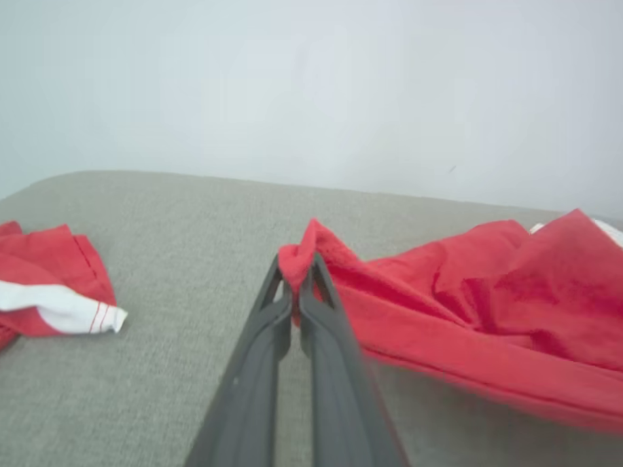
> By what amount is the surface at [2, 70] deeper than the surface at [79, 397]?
303 mm
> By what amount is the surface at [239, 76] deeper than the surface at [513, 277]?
261 mm
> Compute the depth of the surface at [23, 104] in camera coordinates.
481 mm
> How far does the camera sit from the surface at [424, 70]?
494 mm
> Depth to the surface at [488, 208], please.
424 mm
